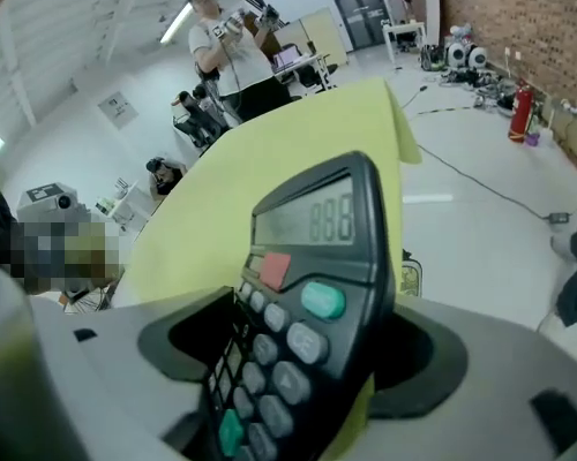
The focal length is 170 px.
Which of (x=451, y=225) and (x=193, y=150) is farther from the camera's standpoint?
(x=193, y=150)

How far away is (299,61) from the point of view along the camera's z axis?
1529 millimetres

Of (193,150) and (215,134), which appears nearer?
(215,134)

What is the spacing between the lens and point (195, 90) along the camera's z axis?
6.339 feet

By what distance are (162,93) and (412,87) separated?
4487 mm

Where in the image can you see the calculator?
(307, 287)

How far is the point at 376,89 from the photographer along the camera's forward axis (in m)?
0.298

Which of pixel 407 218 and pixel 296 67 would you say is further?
pixel 296 67

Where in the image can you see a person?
[216,32]

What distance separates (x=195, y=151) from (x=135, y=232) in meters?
2.096

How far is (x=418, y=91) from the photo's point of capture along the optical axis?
4.641 feet

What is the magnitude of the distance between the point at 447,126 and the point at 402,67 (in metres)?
2.465

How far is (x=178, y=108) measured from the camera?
187.7 cm

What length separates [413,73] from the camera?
1710 mm

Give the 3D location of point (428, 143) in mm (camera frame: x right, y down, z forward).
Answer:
(1101, -650, 1018)

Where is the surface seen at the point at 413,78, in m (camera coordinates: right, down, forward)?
(1.862, -2.177, 1.616)

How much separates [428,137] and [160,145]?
409.1 cm

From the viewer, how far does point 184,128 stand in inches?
111.49

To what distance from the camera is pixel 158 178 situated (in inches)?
90.24
